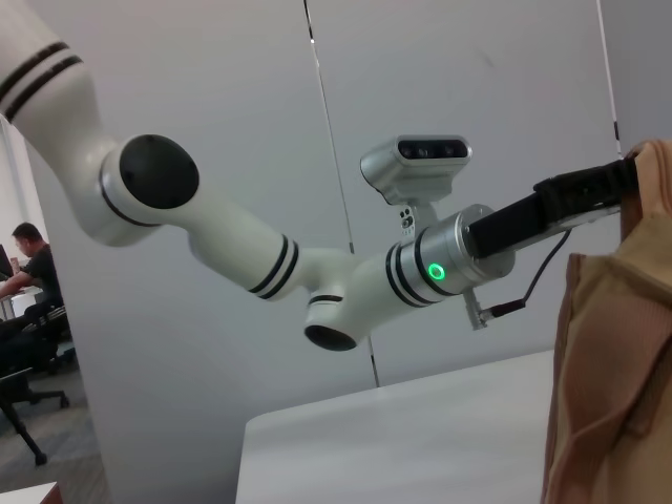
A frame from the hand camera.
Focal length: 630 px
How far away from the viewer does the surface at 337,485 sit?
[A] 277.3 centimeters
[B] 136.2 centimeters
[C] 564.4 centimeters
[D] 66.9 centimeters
D
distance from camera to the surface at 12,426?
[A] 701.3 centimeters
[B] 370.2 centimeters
B
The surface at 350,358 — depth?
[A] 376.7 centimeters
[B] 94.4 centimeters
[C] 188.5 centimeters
B
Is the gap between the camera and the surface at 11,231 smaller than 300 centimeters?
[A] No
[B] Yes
A
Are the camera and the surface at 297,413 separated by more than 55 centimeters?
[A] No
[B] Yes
B
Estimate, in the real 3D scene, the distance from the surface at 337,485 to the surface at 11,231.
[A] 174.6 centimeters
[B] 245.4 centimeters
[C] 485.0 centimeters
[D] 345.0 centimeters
C
